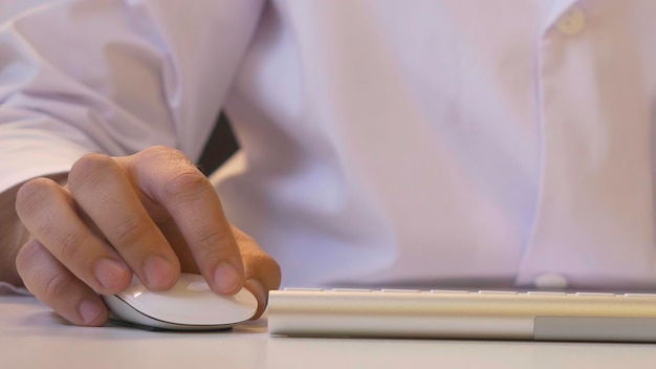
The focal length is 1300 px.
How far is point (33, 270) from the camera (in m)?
0.587
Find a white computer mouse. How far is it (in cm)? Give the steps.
Pixel: (181, 306)
Opposite edges: (105, 302), (257, 307)
Apparent size = √((257 − 105)² + (307 − 302)²) = 152 px
Actual size ≈ 6.4 cm
Distance from the camera = focal length × actual size ÷ apparent size = 1300 × 6.4 ÷ 152 = 54.7 cm
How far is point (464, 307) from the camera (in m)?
0.517
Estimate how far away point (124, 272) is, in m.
0.552
